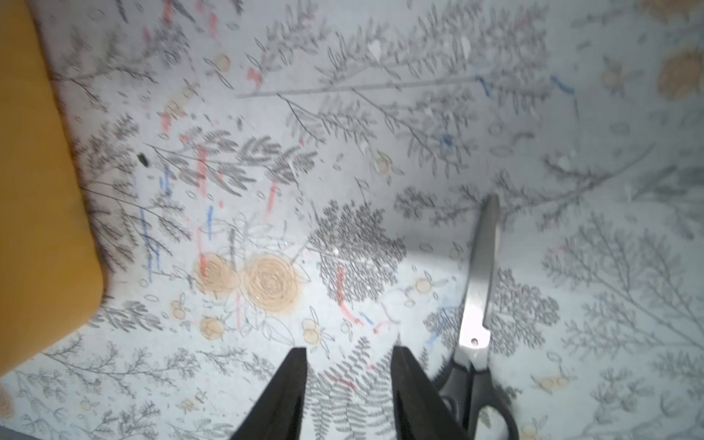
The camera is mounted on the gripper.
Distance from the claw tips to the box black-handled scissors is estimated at 3.8 cm.
